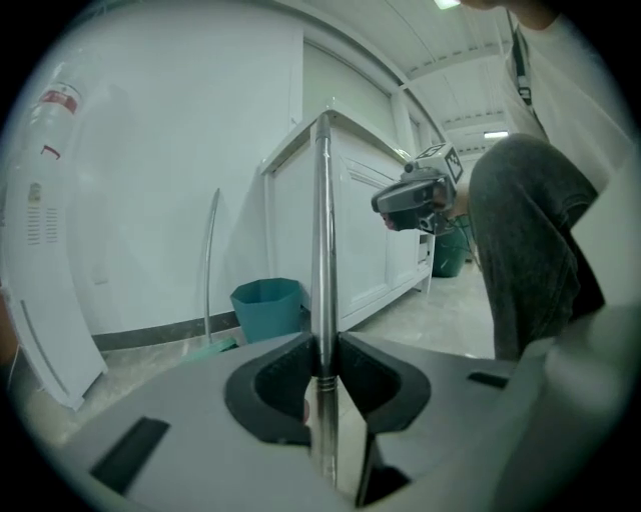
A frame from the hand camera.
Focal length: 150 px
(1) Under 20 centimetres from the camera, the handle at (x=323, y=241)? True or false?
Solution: True.
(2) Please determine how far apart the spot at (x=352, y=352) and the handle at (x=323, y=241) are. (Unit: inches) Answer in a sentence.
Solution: The vector from the spot at (x=352, y=352) to the handle at (x=323, y=241) has a length of 3.1 inches.
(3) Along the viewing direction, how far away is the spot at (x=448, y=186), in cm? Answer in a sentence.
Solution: Looking through the camera, the spot at (x=448, y=186) is about 18.9 centimetres away.
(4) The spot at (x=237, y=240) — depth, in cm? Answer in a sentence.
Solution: From the viewpoint of this photo, the spot at (x=237, y=240) is 66.2 centimetres away.
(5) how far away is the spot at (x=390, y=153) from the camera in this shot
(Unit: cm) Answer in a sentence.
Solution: In this image, the depth of the spot at (x=390, y=153) is roughly 47.3 centimetres.
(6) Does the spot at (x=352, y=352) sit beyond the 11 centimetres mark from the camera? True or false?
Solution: False.
